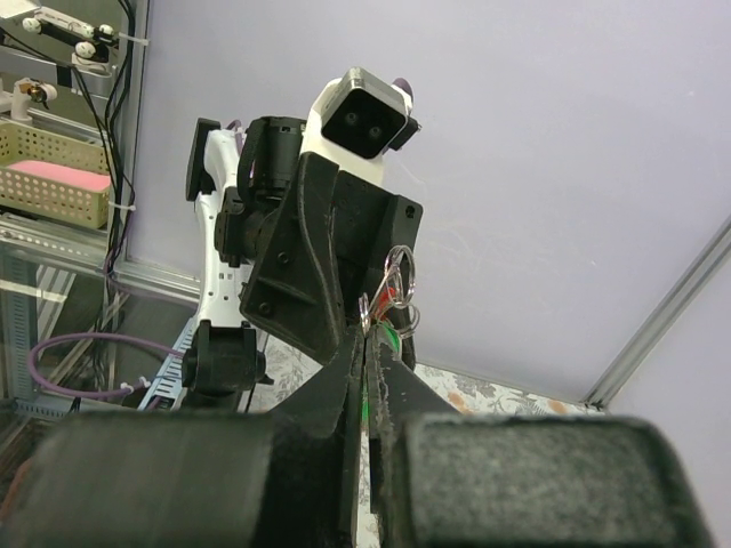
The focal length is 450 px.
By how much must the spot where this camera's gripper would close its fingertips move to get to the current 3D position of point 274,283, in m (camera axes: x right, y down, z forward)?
(-0.050, -0.016, 0.088)

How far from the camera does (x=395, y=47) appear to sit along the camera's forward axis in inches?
25.57

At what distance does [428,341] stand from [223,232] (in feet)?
2.004

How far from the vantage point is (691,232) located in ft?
2.615

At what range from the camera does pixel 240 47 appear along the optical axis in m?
0.645

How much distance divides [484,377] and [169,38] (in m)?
0.828

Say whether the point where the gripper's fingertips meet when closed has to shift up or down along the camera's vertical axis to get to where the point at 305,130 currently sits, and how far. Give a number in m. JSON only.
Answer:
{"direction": "up", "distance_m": 0.115}

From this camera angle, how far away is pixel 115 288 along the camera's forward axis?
0.776 m

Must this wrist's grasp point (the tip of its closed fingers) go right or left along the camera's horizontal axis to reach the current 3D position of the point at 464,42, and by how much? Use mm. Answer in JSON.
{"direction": "right", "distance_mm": 139}

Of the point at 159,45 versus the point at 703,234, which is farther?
the point at 703,234

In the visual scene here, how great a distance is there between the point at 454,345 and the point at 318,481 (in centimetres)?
89.1

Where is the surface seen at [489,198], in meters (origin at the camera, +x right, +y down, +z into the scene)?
(0.205, -0.139, 0.764)

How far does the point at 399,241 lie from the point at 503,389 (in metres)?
0.690

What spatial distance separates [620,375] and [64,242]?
3.662 ft

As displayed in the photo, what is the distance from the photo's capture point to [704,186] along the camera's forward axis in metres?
0.755

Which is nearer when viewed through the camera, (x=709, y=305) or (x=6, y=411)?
(x=709, y=305)

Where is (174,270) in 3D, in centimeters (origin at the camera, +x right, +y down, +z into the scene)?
(-35.9, -1.7, 81.9)

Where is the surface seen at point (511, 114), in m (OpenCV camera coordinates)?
(0.222, -0.258, 0.697)

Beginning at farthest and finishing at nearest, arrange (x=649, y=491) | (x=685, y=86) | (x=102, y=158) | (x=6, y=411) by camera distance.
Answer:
(x=102, y=158)
(x=6, y=411)
(x=685, y=86)
(x=649, y=491)

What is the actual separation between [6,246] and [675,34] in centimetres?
110.2

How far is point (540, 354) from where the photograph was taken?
36.57 inches

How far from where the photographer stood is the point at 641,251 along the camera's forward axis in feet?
2.677

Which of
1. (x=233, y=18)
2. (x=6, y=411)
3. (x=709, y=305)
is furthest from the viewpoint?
(x=6, y=411)

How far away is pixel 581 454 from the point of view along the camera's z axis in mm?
32

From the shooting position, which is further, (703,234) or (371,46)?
(703,234)

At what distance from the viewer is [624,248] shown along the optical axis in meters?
0.812

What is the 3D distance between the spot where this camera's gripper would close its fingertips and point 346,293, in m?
0.123
